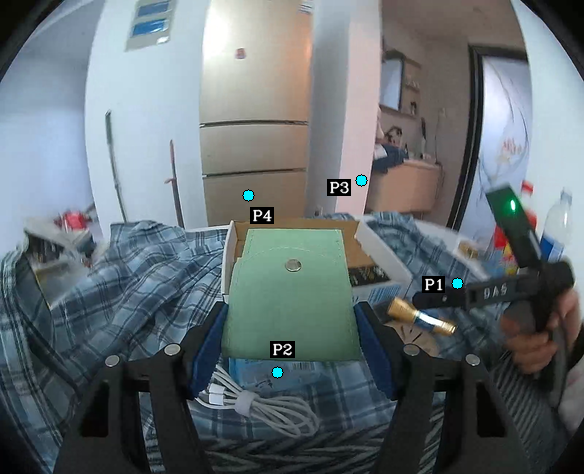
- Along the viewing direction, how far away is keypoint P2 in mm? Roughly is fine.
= 168
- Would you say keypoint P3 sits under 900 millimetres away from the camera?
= No
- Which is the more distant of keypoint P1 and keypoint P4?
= keypoint P4
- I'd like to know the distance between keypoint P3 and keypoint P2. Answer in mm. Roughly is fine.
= 1380
